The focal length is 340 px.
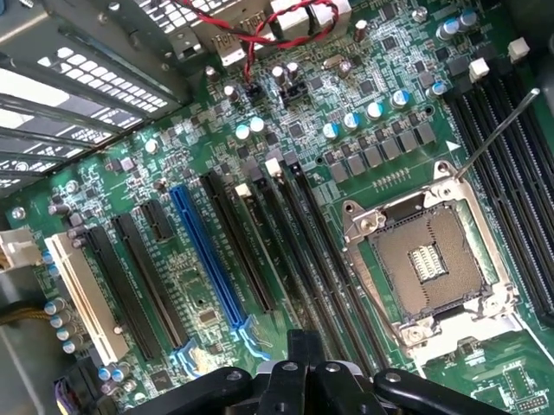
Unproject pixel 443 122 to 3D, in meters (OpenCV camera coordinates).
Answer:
(0.094, -0.050, 0.191)

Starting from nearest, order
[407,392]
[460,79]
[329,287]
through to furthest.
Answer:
1. [407,392]
2. [460,79]
3. [329,287]

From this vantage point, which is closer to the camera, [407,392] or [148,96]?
[407,392]

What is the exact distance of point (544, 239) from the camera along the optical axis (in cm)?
19.0

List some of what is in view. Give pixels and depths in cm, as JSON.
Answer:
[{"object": "bare processor socket", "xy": [428, 264], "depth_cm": 19.8}]

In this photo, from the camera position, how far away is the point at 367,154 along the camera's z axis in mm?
191

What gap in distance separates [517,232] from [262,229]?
144mm

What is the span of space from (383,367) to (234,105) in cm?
18.1

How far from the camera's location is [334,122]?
197 millimetres

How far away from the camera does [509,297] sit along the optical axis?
19.4cm

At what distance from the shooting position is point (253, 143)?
20.2cm

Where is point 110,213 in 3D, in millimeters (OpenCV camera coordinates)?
(-105, 1, 215)

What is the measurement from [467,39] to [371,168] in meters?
0.087

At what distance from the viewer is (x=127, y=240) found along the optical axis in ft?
0.673

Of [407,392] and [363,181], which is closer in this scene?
[407,392]

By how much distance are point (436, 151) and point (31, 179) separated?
0.246 m

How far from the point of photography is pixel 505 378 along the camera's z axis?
200 mm

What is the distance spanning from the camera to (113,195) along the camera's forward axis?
0.701 ft
